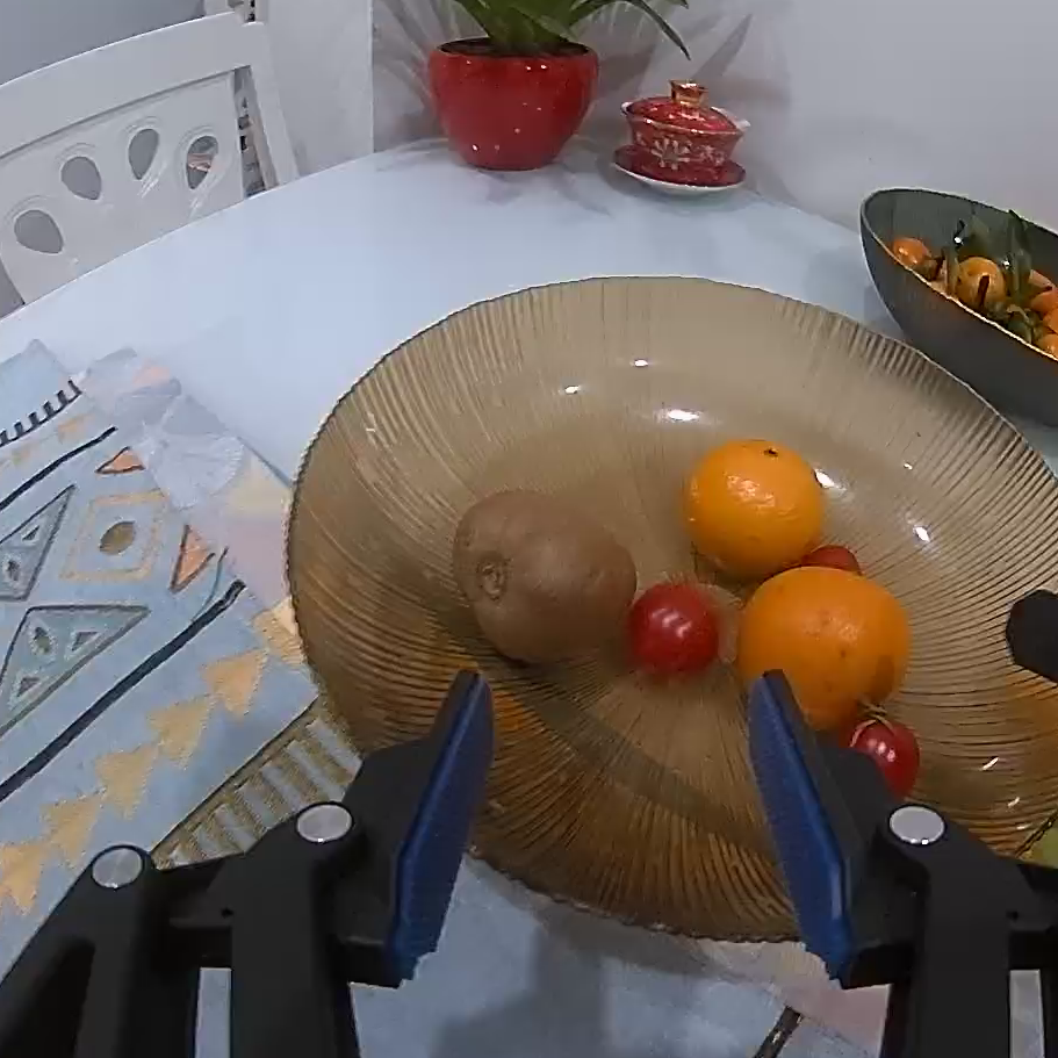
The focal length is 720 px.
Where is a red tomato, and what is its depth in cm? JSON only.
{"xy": [670, 617], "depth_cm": 22.9}
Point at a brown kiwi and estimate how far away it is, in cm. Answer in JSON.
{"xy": [547, 580], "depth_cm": 22.0}
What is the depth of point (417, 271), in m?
0.447
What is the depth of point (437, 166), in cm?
60.4
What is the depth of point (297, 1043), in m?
0.045
